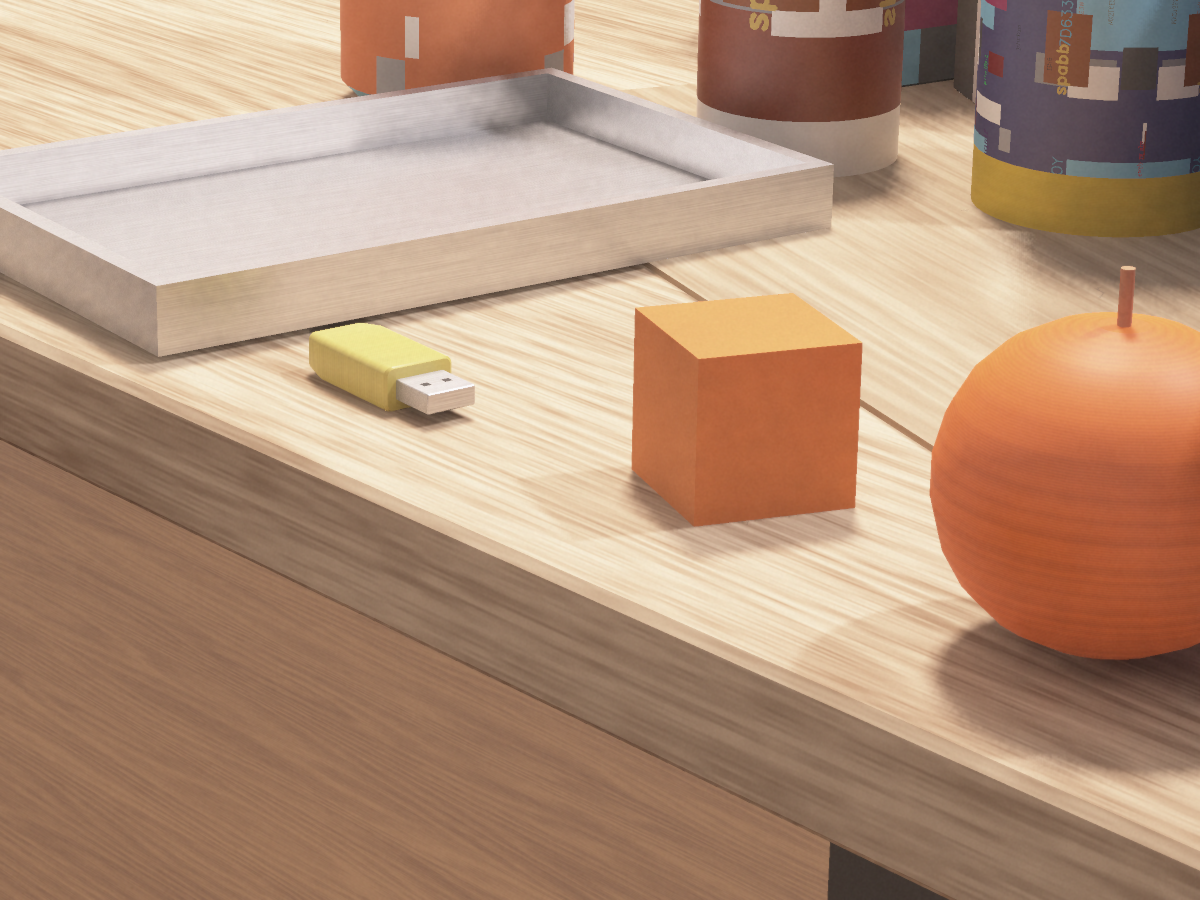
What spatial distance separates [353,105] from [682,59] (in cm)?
16.0

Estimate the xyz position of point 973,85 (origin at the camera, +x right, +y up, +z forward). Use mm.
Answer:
(106, 103, 966)

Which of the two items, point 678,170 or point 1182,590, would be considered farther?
point 678,170

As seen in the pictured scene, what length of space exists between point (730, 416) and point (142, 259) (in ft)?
0.669

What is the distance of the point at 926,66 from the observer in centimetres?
98.8

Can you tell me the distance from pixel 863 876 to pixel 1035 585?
3.578 feet

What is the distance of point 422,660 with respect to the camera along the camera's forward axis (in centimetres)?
239.9

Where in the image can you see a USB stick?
[387, 369]

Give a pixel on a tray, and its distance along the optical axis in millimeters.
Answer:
(380, 192), 858 millimeters

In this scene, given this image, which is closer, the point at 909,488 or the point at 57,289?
the point at 909,488

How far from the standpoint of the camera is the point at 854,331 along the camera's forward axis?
766 mm

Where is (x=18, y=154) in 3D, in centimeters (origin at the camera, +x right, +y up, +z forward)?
(-14.3, 7.3, 83.7)

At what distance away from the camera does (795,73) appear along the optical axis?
0.880 m

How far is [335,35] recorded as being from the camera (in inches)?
41.06

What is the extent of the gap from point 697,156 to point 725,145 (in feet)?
0.042

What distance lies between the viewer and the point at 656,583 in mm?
626

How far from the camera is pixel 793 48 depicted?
878mm

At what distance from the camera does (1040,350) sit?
577 mm

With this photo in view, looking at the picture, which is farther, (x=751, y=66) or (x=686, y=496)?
(x=751, y=66)
